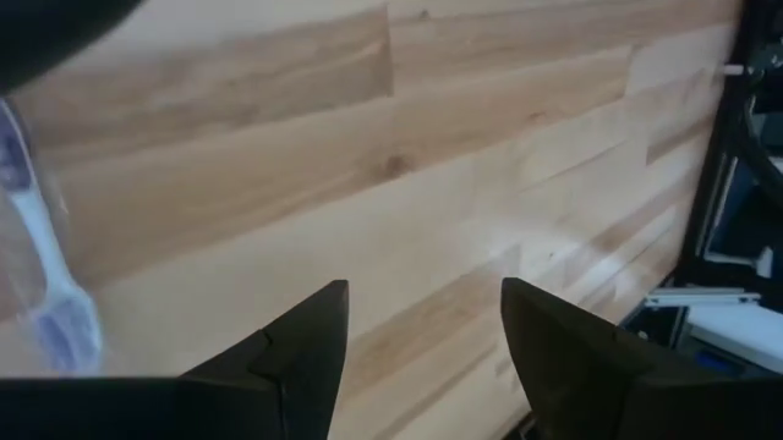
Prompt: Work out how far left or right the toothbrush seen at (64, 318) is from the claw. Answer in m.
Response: The left/right displacement of the toothbrush seen at (64, 318) relative to the tool tip is 0.127 meters left.

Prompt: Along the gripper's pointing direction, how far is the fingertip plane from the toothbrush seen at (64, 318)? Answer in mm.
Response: To be level with the toothbrush seen at (64, 318), the gripper must still advance 22 millimeters.

